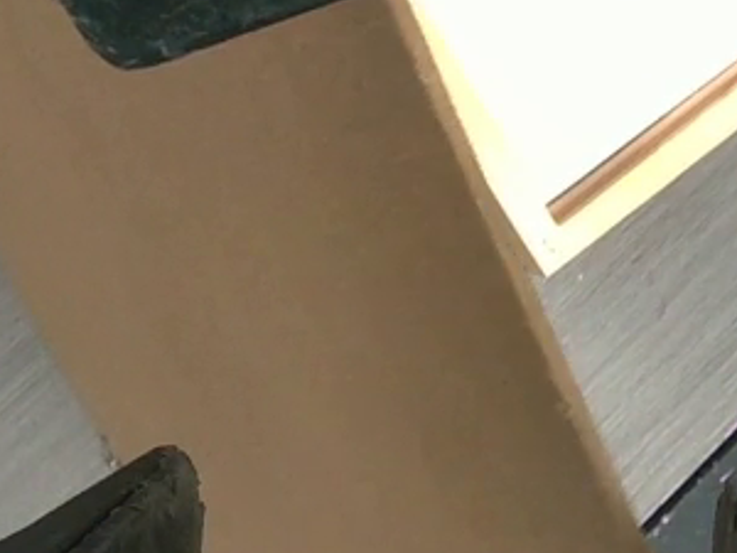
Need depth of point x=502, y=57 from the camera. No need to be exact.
43 cm.
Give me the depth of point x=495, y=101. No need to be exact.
43 cm.
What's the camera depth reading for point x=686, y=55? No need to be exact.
45 cm.
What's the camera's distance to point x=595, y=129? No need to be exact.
44 cm.
